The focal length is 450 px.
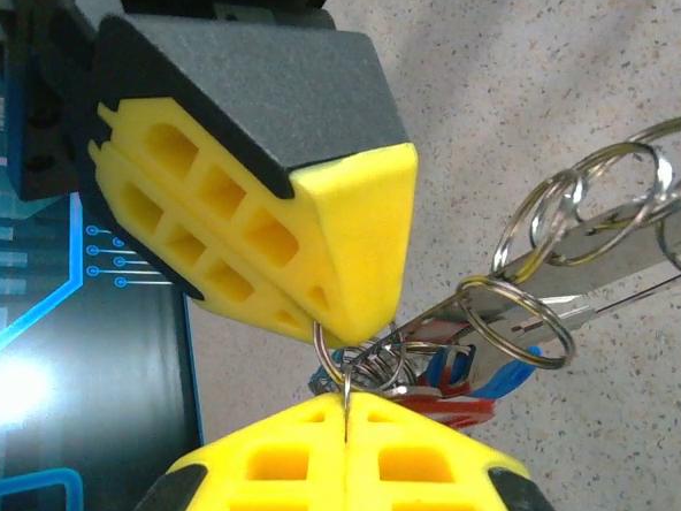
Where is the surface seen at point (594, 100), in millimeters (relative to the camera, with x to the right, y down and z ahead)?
(133, -81, 233)

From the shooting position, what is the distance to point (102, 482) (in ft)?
1.860

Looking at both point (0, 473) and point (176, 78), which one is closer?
point (176, 78)

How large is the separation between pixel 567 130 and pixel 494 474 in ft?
0.757

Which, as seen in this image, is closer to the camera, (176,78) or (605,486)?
(176,78)

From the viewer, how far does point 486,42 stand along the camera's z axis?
28.9 cm

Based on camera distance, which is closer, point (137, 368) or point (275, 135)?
point (275, 135)

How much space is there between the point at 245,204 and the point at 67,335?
671 mm

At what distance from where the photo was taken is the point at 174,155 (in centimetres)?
8.3

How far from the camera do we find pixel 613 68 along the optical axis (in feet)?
0.740

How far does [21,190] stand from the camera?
0.364 ft

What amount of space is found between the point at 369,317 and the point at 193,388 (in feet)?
2.175

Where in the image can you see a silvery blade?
(618, 266)

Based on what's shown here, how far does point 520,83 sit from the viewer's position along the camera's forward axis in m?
0.267

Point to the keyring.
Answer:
(322, 349)

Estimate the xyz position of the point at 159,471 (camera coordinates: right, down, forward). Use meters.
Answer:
(-0.248, 0.295, 0.608)

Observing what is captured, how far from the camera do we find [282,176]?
0.231 feet

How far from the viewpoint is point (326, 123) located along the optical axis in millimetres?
80

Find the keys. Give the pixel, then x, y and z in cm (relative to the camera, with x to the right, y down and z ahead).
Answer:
[466,390], at (3.3, 3.5, 11.6)

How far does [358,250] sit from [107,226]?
6.1 centimetres
